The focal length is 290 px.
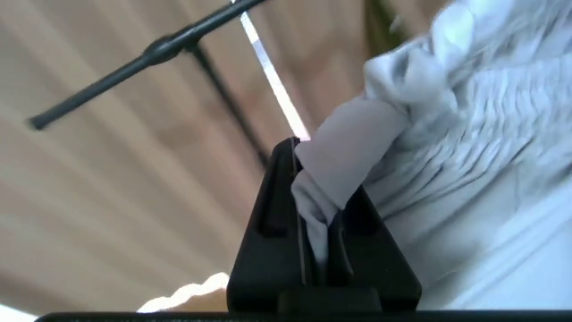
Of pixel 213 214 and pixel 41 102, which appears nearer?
pixel 41 102

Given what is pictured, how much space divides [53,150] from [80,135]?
0.092 meters

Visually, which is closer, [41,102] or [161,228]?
[41,102]

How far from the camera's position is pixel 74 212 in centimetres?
90.8

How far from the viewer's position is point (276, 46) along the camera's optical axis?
690 mm

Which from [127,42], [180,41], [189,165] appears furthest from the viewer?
[189,165]

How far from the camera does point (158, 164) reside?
852 mm

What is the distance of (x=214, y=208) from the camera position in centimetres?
101.7

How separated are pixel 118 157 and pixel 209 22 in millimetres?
556

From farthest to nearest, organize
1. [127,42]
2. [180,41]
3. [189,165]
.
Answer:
[189,165] > [127,42] > [180,41]

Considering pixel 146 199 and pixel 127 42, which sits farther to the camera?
pixel 146 199

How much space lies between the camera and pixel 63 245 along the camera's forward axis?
0.992m

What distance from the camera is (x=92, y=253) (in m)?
1.046

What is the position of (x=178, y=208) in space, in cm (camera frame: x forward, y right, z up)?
(98.6, -35.1, -16.1)

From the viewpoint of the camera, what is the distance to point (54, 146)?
758mm

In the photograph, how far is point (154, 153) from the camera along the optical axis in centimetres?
82.7

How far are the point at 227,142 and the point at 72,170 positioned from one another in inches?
17.25

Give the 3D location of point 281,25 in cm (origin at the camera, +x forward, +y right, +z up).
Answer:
(66.2, -0.1, 31.0)

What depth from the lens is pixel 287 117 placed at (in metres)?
0.813

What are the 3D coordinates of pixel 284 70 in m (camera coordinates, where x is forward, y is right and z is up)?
(0.731, 0.007, 0.229)

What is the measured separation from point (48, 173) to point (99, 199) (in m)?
0.152

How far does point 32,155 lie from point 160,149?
322 millimetres

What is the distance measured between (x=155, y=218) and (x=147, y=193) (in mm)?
122
